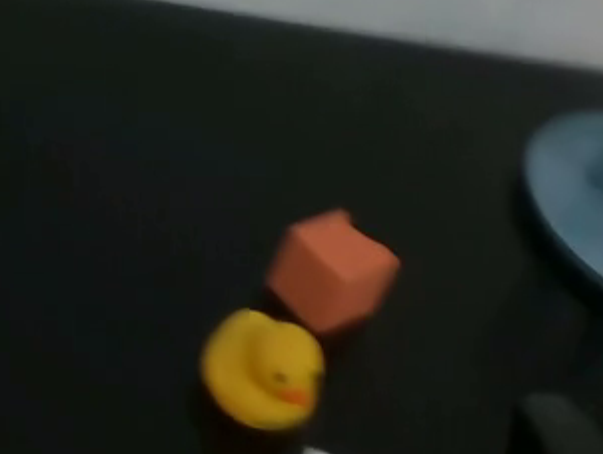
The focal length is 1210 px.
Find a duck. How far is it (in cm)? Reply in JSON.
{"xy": [260, 361], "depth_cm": 51.4}
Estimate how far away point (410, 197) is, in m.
0.697
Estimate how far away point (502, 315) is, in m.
0.633
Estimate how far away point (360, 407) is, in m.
0.552
